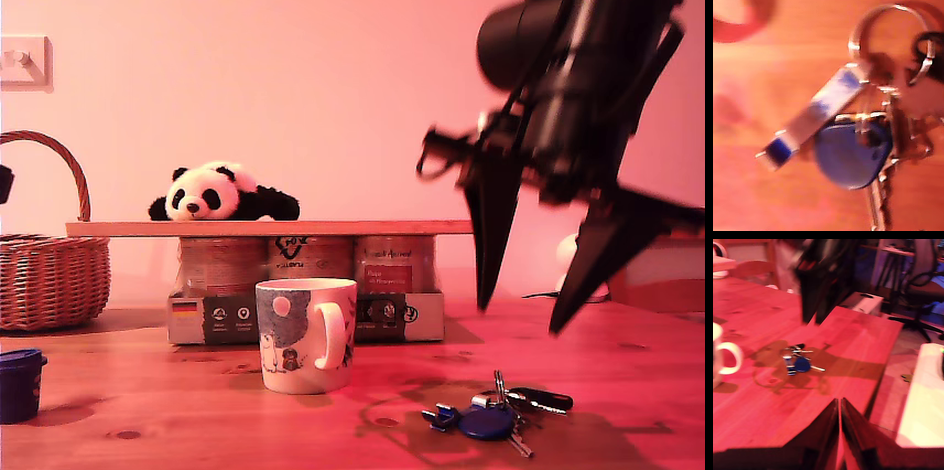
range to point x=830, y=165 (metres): 0.20
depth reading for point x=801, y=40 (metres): 0.19
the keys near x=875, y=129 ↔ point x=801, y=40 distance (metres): 0.05
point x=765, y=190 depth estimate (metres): 0.22
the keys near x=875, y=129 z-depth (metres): 0.19
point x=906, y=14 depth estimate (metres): 0.18
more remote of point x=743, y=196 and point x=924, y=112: point x=743, y=196
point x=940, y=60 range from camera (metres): 0.17
